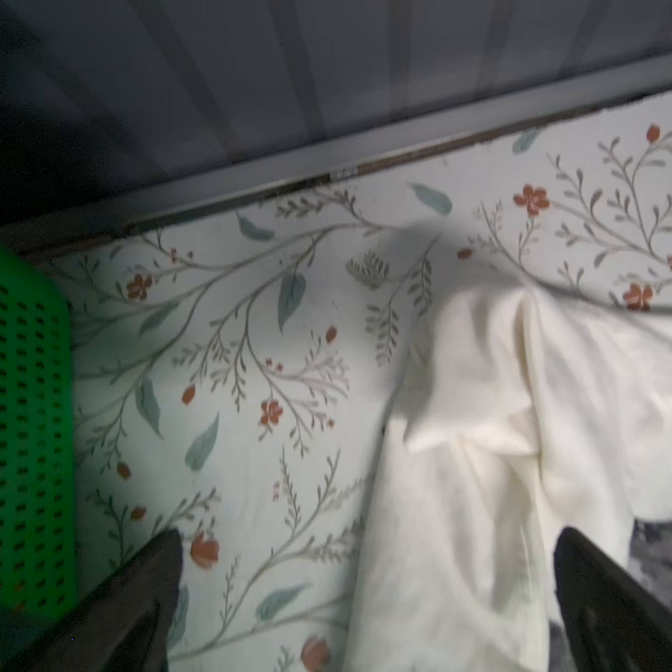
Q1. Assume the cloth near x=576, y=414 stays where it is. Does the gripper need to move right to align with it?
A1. yes

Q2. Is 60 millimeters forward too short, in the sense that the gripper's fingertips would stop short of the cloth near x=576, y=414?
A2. yes

